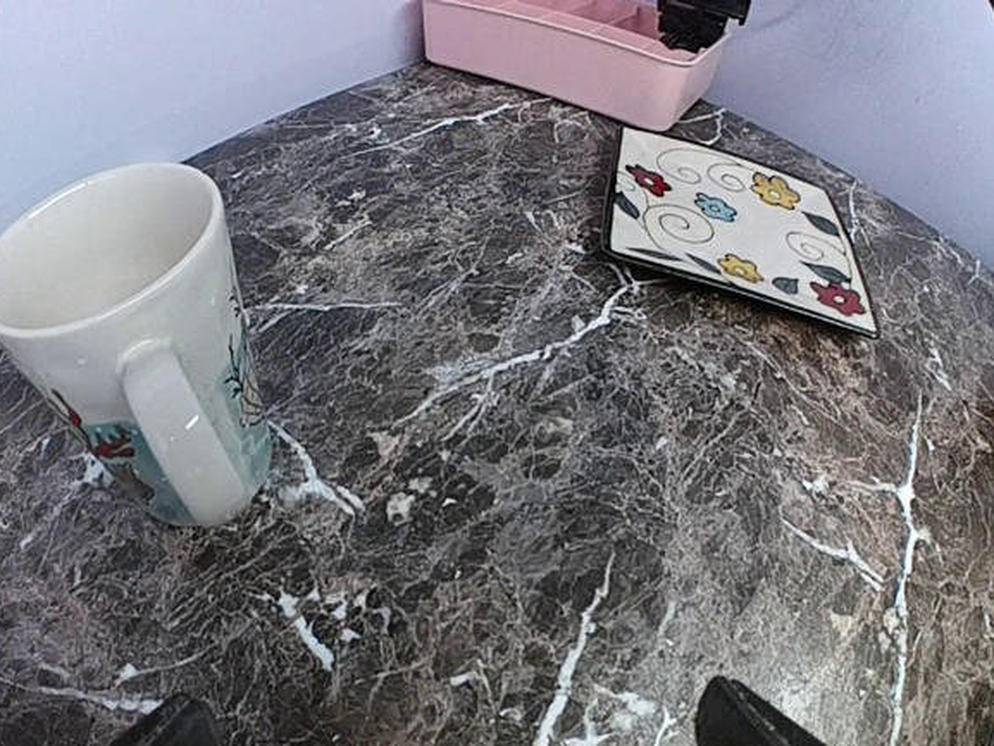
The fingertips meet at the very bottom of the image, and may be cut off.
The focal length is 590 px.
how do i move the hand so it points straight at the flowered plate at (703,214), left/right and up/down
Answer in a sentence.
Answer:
The offset is 19.4 centimeters to the right and 6.3 centimeters up.
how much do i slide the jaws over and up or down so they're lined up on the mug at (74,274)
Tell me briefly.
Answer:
15.1 centimeters to the left and 5.7 centimeters up.
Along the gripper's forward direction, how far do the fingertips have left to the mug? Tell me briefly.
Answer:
14.2 centimeters more.
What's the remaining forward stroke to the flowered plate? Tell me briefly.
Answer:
Roughly 37.5 centimeters ahead of the tips.
